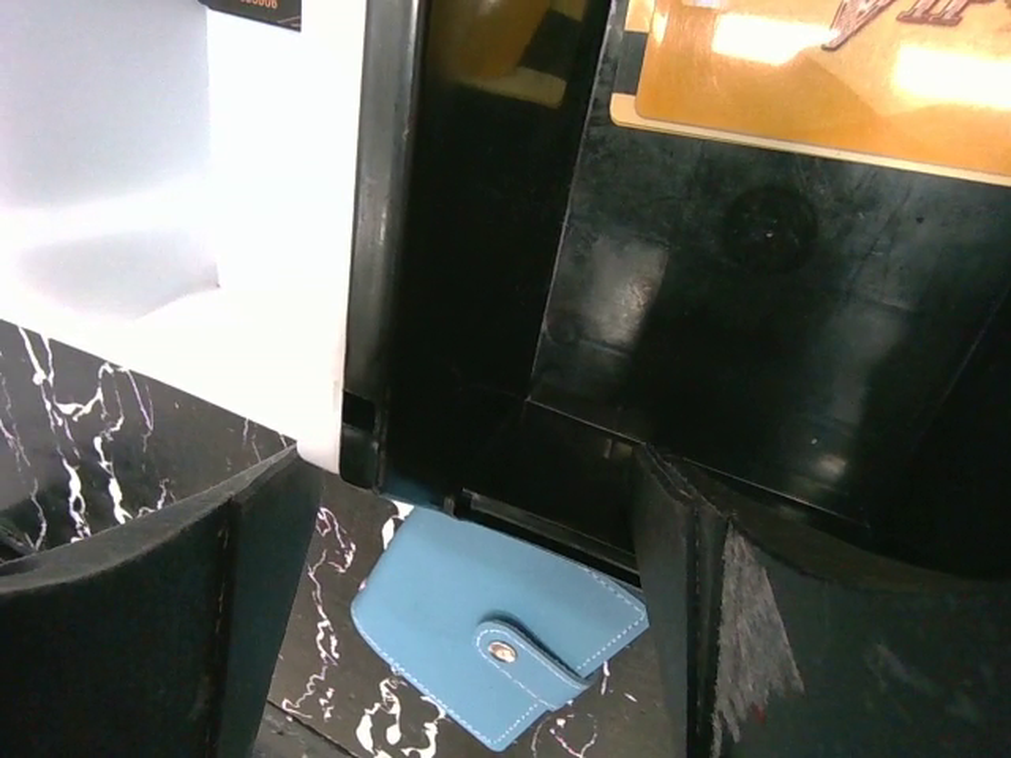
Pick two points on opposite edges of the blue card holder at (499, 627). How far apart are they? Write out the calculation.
Actual size: about 7.9 cm
Edges: (397, 535), (584, 691)
Size in pixels = sqrt((584 - 397)^2 + (691 - 535)^2) = 244 px
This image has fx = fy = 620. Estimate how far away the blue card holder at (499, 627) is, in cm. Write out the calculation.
Distance = focal length * actual size / size in pixels = 620 * 7.9 / 244 = 20.1 cm
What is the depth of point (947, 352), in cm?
13.8
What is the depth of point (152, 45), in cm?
16.8
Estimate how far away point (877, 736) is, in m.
0.06
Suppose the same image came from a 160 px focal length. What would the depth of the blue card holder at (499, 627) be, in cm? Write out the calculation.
Distance = focal length * actual size / size in pixels = 160 * 7.9 / 244 = 5.2 cm
